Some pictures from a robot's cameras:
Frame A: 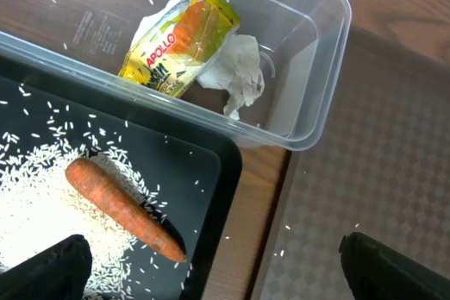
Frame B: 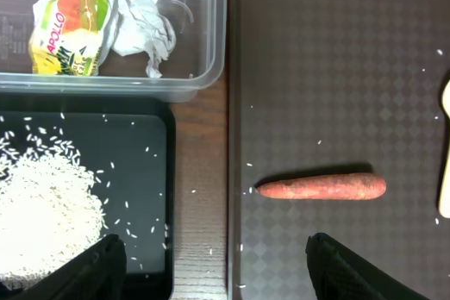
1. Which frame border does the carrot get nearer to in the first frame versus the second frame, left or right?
Left
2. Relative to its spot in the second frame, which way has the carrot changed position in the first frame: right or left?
Left
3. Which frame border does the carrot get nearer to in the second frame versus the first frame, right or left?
Right
